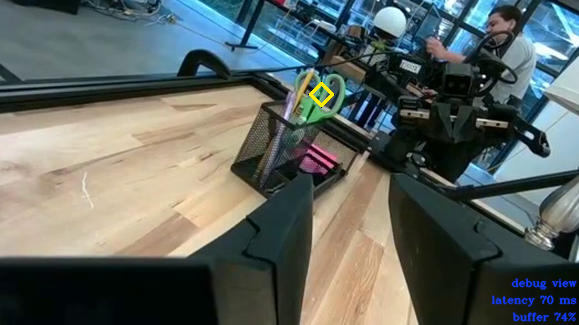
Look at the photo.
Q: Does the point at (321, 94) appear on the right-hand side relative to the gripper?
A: no
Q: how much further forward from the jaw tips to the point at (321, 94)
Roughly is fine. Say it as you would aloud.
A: three hundred seventy-three millimetres
